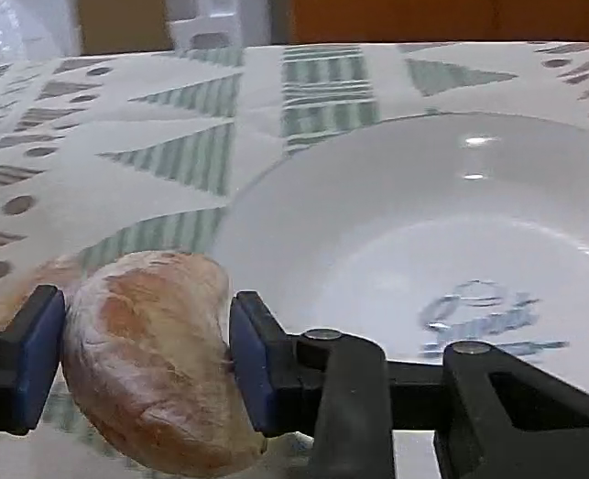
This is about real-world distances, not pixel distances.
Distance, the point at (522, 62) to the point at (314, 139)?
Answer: roughly 18.1 cm
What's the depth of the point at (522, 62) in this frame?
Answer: roughly 44.5 cm
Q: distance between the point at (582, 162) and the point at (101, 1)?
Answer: roughly 155.6 cm
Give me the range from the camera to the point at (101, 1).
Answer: roughly 160.2 cm
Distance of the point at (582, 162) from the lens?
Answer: roughly 28.8 cm
